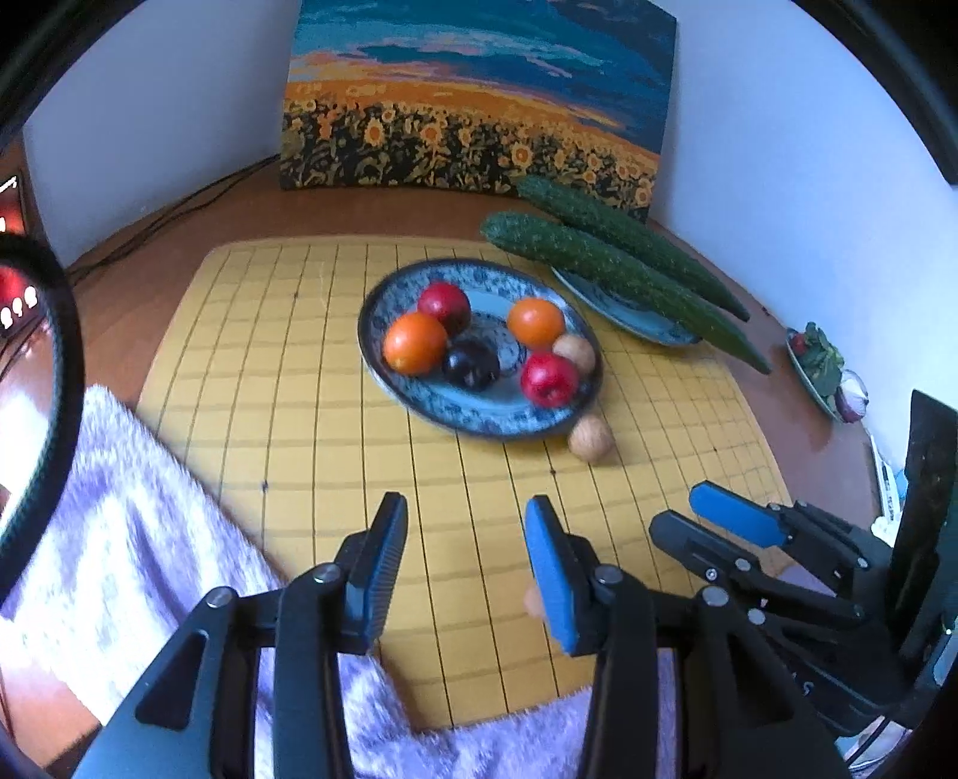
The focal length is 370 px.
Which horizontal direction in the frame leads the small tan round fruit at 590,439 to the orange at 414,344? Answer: left
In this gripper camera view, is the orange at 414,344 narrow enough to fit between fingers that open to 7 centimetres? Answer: Yes.
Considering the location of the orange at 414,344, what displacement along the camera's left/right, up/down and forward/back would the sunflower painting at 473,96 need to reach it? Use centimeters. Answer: left by 3.6 / down by 31.8 / back by 12.3
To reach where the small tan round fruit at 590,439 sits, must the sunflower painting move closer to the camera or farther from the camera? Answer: closer
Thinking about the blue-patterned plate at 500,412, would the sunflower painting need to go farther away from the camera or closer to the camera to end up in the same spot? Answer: closer
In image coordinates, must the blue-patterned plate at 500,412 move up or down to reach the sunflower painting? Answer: up
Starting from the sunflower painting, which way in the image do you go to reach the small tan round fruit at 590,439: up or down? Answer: down
